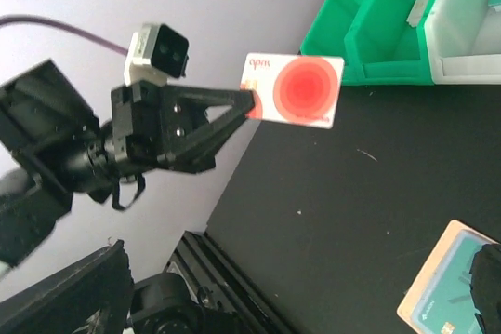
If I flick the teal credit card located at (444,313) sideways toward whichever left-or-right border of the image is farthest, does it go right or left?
left
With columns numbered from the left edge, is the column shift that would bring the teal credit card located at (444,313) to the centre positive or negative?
negative
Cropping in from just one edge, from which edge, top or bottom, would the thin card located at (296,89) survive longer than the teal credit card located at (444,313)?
bottom
